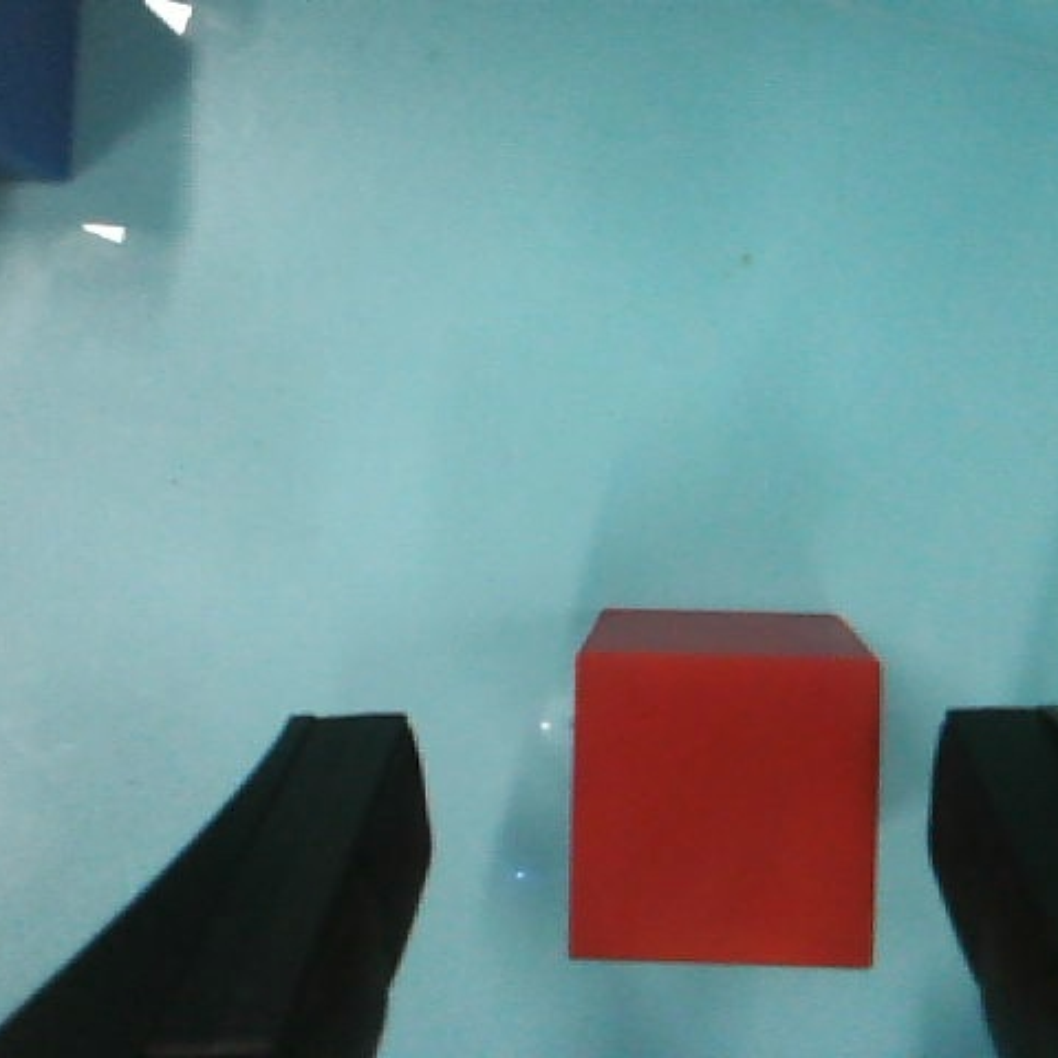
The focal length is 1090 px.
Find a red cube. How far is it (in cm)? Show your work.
Pixel: (726, 803)
Edge pixels: (573, 783), (877, 791)
Size in the image = √((877 − 573)² + (791 − 783)²) = 304 px
Real size ≈ 3.6 cm
Distance from the camera = focal length × real size / size in the image = 1090 × 3.6 / 304 = 12.9 cm
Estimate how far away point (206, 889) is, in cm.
8.6
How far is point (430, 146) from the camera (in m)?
0.163
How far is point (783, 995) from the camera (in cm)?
16.6
